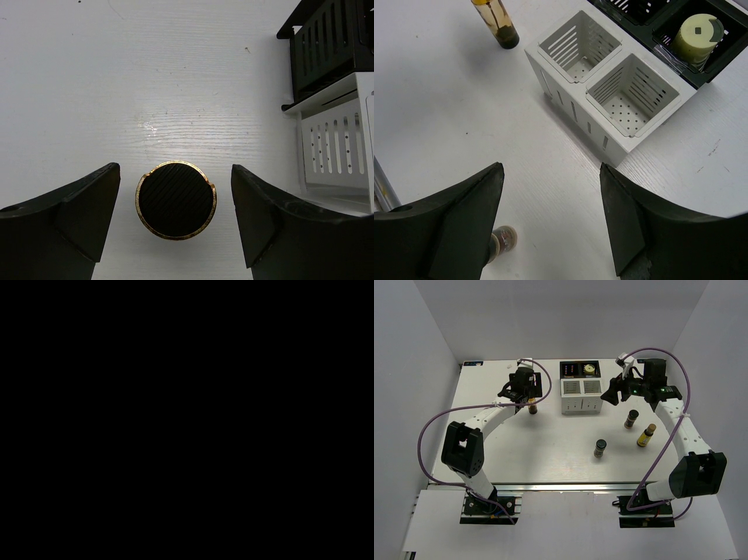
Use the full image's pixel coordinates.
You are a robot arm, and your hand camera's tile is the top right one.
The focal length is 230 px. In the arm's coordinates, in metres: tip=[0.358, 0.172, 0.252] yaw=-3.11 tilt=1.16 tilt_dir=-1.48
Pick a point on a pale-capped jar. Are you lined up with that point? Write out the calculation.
Pale-capped jar: pixel (697, 35)
Going straight down, the gripper lands at: (576, 191)
Gap right in the picture ≈ 0.153 m
Gap up in the picture ≈ 0.169 m
Picture right, in the arm's axes = (cos(yaw), sin(yaw)) = (cos(-3.11), sin(-3.11)) = (-1.000, -0.032)
Picture up, in the arm's axes = (-sin(yaw), cos(yaw)) = (0.032, -1.000)
Move = gap right × picture right + gap up × picture up = 0.153 × (-1.000, -0.032) + 0.169 × (0.032, -1.000) = (-0.148, -0.174) m
Target = tip + move = (0.358, 0.172) + (-0.148, -0.174) = (0.210, -0.002) m
Distance to move = √((-0.148)² + (-0.174)²) = 0.228 m
Lined up (within 0.02 m)? 0.228 ≥ 0.02, so no
